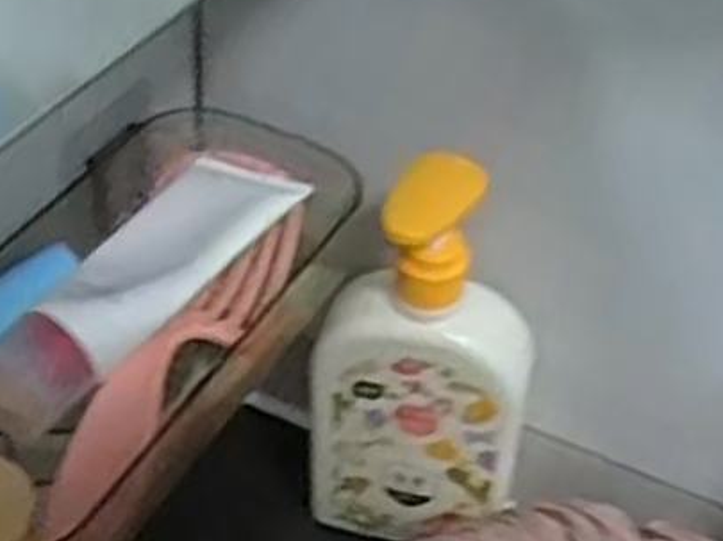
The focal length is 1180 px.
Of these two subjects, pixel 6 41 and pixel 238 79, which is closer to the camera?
pixel 238 79

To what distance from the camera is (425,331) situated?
523mm

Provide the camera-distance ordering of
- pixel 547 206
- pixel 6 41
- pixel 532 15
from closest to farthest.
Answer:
pixel 532 15
pixel 547 206
pixel 6 41

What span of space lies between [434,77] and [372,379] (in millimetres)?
140

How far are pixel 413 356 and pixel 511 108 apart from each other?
117 millimetres

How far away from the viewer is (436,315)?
52.2cm

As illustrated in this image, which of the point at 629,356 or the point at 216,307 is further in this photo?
the point at 629,356

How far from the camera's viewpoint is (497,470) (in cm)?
56.8

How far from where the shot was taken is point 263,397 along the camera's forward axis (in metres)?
0.699

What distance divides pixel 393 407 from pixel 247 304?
103 mm

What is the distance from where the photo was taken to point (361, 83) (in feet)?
1.733

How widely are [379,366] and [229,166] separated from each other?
11.2 centimetres

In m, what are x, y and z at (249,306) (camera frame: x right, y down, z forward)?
(-0.047, 0.015, 0.491)

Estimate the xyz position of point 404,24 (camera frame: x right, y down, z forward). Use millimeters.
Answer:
(18, -101, 497)

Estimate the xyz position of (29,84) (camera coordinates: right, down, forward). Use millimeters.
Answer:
(-179, -100, 639)

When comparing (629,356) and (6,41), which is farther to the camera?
(6,41)

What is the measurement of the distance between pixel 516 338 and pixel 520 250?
41mm

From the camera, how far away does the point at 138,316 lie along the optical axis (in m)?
0.442

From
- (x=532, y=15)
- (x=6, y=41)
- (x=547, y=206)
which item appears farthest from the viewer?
(x=6, y=41)

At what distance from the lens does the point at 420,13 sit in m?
0.488

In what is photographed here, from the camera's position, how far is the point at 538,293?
1.832 ft

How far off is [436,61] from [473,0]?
0.037 meters

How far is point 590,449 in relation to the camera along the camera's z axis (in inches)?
23.63
